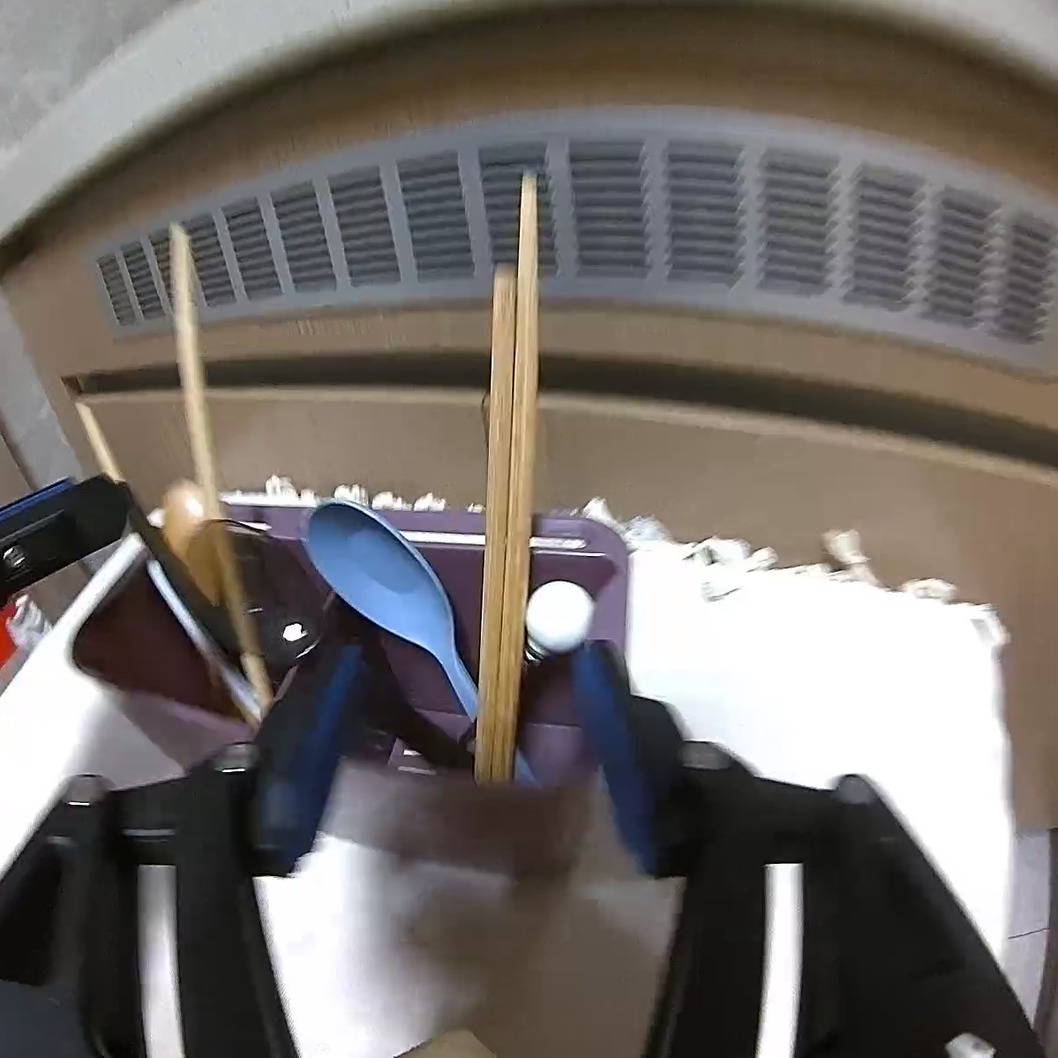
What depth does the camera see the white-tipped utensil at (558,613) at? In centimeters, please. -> Its depth is about 14.0 cm.
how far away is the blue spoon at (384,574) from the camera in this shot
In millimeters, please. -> I'd estimate 174 mm.
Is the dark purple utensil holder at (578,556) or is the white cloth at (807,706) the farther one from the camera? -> My answer is the white cloth.
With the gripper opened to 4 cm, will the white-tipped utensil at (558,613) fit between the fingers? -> yes
